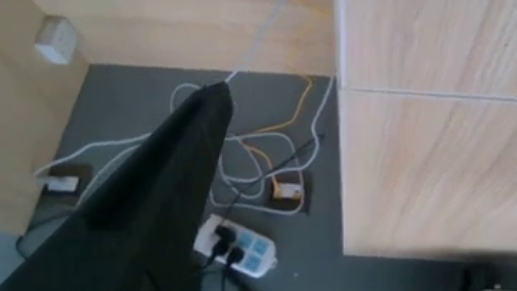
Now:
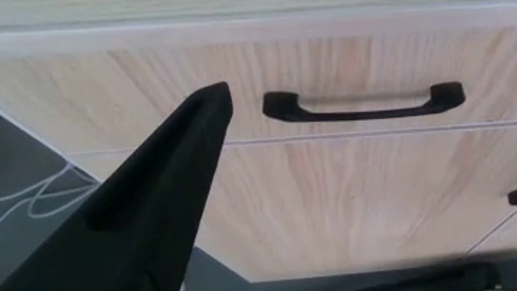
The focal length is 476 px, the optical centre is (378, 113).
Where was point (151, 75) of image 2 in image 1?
[504, 17]
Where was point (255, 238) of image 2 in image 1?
[401, 206]
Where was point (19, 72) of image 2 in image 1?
out of view
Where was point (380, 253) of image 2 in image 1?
[489, 241]
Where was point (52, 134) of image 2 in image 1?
[359, 64]
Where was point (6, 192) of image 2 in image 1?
[120, 137]
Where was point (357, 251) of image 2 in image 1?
[470, 236]
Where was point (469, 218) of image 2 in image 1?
out of view
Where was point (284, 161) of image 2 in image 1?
[515, 124]
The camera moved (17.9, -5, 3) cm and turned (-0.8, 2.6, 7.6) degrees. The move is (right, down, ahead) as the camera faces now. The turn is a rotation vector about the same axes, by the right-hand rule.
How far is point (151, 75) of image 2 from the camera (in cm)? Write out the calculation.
Same point in image 1: (504, 17)
Lens distortion: small
With the camera's turn undone = (504, 17) rotated by (0.8, -2.6, -7.6) degrees = (467, -3)
Parallax in x = 467 - 151 = 316 px
Pixels from centre = 467 - 378 = 89 px
Depth = (focal length · move right - pixels from centre · move ahead) / parallax = (476 · 17.9 - 89 · 3) / 316 = (8520.4 - 267) / 316 = 8253.4 / 316 = 26.1 cm
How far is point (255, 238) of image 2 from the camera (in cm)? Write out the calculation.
Same point in image 1: (401, 206)
Lens distortion: small
With the camera's turn undone = (401, 206) rotated by (0.8, -2.6, -7.6) degrees = (391, 197)
Parallax in x = 391 - 255 = 136 px
Pixels from centre = 391 - 378 = 13 px
Depth = (focal length · move right - pixels from centre · move ahead) / parallax = (476 · 17.9 - 13 · 3) / 136 = (8520.4 - 39) / 136 = 8481.4 / 136 = 62.4 cm
